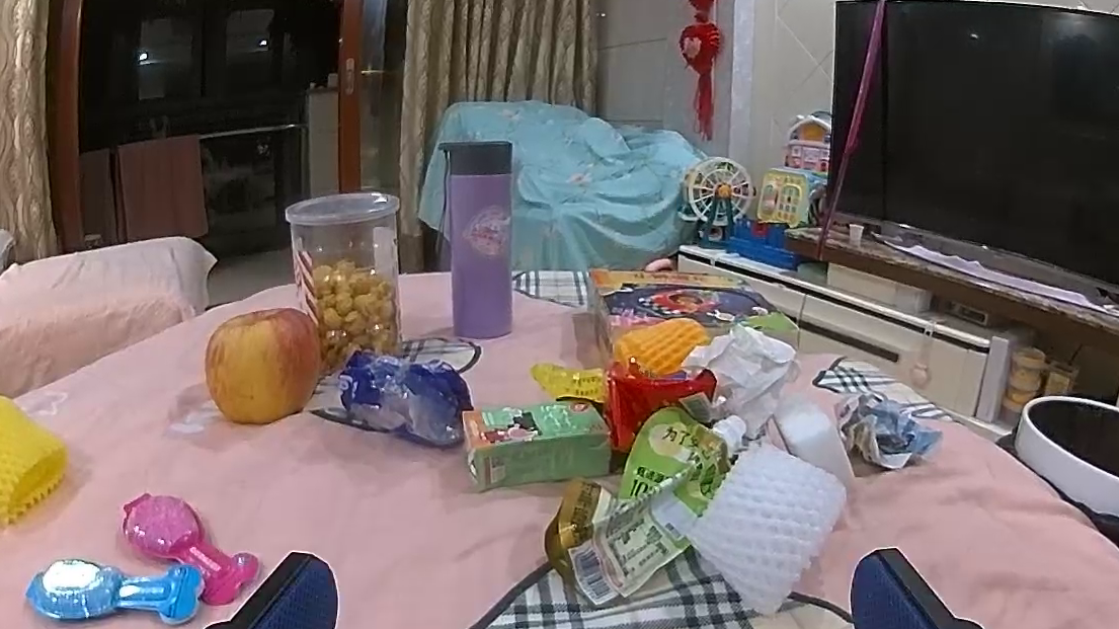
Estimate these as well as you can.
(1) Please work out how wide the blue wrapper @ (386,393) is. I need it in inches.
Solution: 1.9 inches
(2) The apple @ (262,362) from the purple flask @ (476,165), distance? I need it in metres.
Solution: 0.280 metres
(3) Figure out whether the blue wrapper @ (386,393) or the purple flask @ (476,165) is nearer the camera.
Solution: the blue wrapper
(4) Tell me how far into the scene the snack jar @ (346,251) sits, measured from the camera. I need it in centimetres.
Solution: 49.5 centimetres
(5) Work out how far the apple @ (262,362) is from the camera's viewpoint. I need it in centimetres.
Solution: 39.7 centimetres
